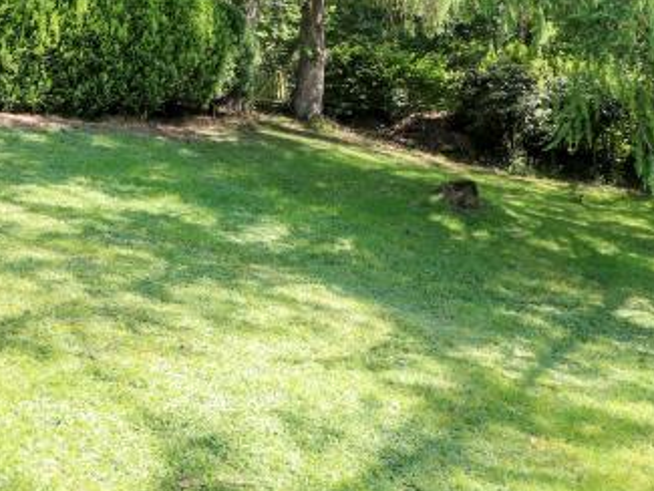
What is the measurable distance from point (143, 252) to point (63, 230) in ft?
2.14

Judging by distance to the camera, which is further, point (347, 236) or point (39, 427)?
point (347, 236)

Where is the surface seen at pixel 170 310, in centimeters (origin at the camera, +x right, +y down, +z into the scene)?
(-94, 38, 467)

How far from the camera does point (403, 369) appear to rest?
4.42m

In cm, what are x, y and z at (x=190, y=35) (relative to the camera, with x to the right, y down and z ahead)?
(-185, -285, 1006)

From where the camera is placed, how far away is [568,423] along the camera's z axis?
4.06m

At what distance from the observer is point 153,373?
152 inches

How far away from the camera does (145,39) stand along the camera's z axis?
31.3ft

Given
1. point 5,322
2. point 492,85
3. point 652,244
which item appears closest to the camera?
point 5,322

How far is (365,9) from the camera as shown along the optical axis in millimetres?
13523

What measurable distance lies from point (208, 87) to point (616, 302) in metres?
6.51

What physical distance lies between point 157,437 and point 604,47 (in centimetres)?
456

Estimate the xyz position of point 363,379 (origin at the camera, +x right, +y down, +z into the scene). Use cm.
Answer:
(20, 71, 421)

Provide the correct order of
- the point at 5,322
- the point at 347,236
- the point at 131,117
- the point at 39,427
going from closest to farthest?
the point at 39,427 → the point at 5,322 → the point at 347,236 → the point at 131,117

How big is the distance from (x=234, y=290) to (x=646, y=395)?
8.70 ft

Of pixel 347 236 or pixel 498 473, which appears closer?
pixel 498 473

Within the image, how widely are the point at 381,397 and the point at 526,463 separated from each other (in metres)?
0.79

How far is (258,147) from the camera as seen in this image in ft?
32.5

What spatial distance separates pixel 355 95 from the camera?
14.0m

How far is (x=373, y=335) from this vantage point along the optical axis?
4.89m

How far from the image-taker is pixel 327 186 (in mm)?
8613

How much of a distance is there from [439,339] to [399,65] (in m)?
9.34

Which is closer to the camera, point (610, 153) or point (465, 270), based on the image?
point (465, 270)
